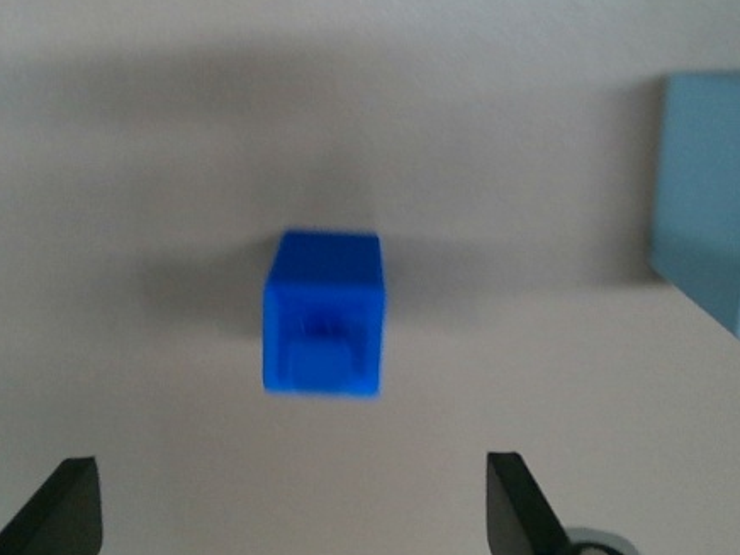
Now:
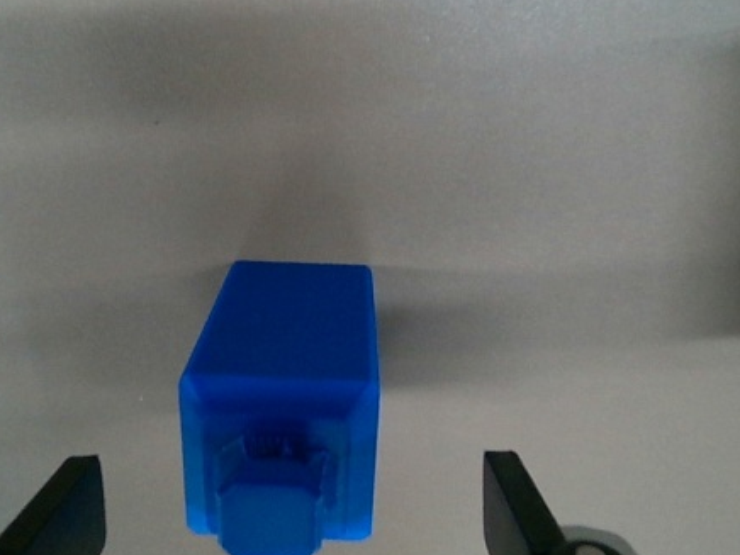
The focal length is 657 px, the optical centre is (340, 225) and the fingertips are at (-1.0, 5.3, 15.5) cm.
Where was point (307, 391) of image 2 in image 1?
[342, 295]
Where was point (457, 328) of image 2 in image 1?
[438, 279]
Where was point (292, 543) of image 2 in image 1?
[332, 382]
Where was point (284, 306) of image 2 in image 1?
[322, 254]
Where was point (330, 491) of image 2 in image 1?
[353, 358]
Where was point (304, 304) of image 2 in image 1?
[336, 253]
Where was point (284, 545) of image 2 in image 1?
[327, 383]
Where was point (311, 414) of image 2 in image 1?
[343, 311]
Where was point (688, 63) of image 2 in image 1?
[588, 100]
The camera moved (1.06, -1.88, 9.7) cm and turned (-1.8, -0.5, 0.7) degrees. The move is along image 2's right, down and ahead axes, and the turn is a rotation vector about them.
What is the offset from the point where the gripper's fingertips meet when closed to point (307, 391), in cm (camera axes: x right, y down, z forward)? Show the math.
Same point in image 1: (342, 295)
Lens distortion: small
With the camera's turn undone = (342, 295) rotated by (1.8, 0.5, -0.7) degrees = (348, 274)
Shift in y = 274 - 391 = -117 px
Pixels from centre = 274 - 225 = 49 px
Depth = (focal length · move down - pixels from centre · move ahead) / shift = (657 · (-1.88) - 49 · 9.7) / (-117) = (-1235.16 - 475.3) / (-117) = -1710.46 / (-117) = 14.6 cm
Right of the camera = (x - centre x) · depth / focal length = (307 - 340) · 14.6 / 657 = -0.7 cm
Down from the camera = (y - centre y) · depth / focal length = (391 - 225) · 14.6 / 657 = 3.7 cm
From the fingertips = (right, down, depth) - fingertips = (-0.7, 3.7, 14.6) - (-1.0, 5.3, 15.5) = (0.3, -1.6, -0.9) cm
Between the fingers? maybe
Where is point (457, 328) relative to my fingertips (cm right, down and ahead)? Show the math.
Same point in image 1: (438, 279)
Lens distortion: small
With the camera's turn undone = (438, 279) rotated by (1.8, 0.5, -0.7) degrees = (444, 257)
Shift in y = 257 - 328 = -71 px
Pixels from centre = 257 - 225 = 32 px
Depth = (focal length · move down - pixels from centre · move ahead) / shift = (657 · (-1.88) - 32 · 9.7) / (-71) = (-1235.16 - 310.4) / (-71) = -1545.56 / (-71) = 21.8 cm
Right of the camera = (x - centre x) · depth / focal length = (457 - 340) · 21.8 / 657 = 3.9 cm
Down from the camera = (y - centre y) · depth / focal length = (328 - 225) · 21.8 / 657 = 3.4 cm
From the fingertips = (right, down, depth) - fingertips = (3.9, 3.4, 21.8) - (-1.0, 5.3, 15.5) = (4.9, -1.9, 6.3) cm
Between the fingers? no
